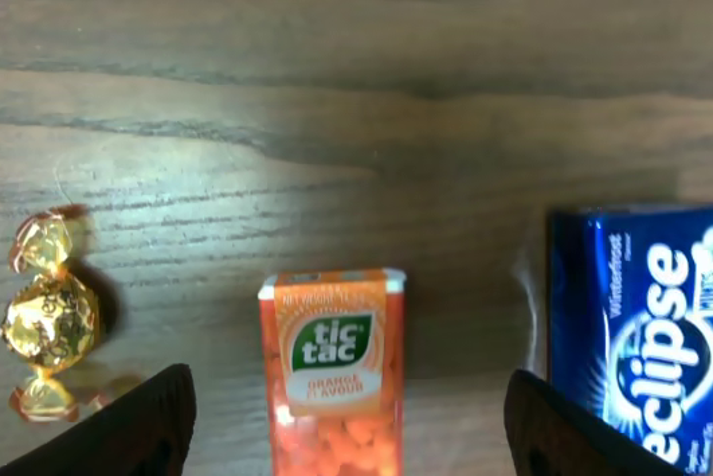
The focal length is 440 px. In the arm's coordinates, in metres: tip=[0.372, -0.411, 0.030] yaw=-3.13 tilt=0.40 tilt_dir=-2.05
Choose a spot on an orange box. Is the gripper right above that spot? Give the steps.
Orange box: pixel (330, 348)
Where the gripper would land: (333, 365)
Error right in the image ≈ -0.001 m
Error up in the image ≈ 0.004 m
Image right, in the arm's axes = (cos(yaw), sin(yaw)) = (cos(-3.13), sin(-3.13)) = (-1.000, -0.012)
Image up, in the arm's axes = (-sin(yaw), cos(yaw)) = (0.012, -1.000)
Move = error right · image right + error up · image up = -0.001 · (-1.000, -0.012) + 0.004 · (0.012, -1.000) = (0.001, -0.004) m
Goal = tip + move = (0.372, -0.411) + (0.001, -0.004) = (0.373, -0.415) m
Distance to move = √(0.001² + (-0.004)²) = 0.004 m
Lined up (within 0.02 m)? 0.004 < 0.02, so yes
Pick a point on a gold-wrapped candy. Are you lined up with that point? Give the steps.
Gold-wrapped candy: pixel (47, 322)
Where the gripper would land: (333, 365)
Error right in the image ≈ -0.074 m
Error up in the image ≈ 0.011 m
Image right, in the arm's axes = (cos(yaw), sin(yaw)) = (cos(-3.13), sin(-3.13)) = (-1.000, -0.012)
Image up, in the arm's axes = (-sin(yaw), cos(yaw)) = (0.012, -1.000)
Move = error right · image right + error up · image up = -0.074 · (-1.000, -0.012) + 0.011 · (0.012, -1.000) = (0.074, -0.010) m
Goal = tip + move = (0.372, -0.411) + (0.074, -0.010) = (0.446, -0.421) m
Distance to move = √(0.074² + (-0.010)²) = 0.075 m
Lined up (within 0.02 m)? 0.075 ≥ 0.02, so no
